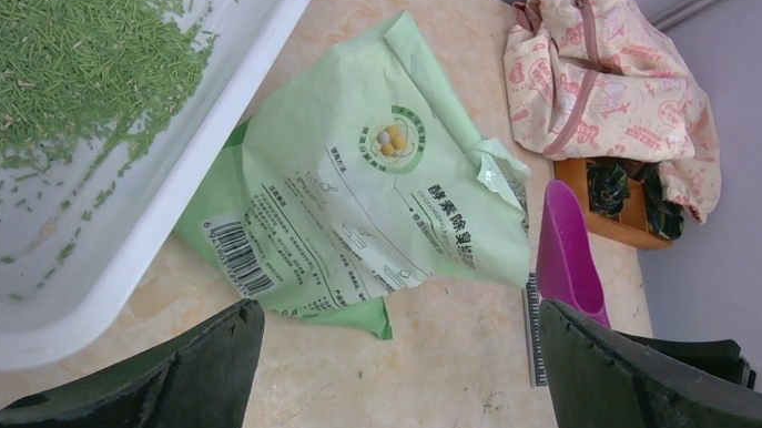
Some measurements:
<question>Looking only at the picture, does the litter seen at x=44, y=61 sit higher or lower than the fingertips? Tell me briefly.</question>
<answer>The litter seen at x=44, y=61 is higher in the picture.</answer>
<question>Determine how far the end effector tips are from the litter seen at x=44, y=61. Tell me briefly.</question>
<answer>14.3 inches away.</answer>
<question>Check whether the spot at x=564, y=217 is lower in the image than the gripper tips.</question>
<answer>No.</answer>
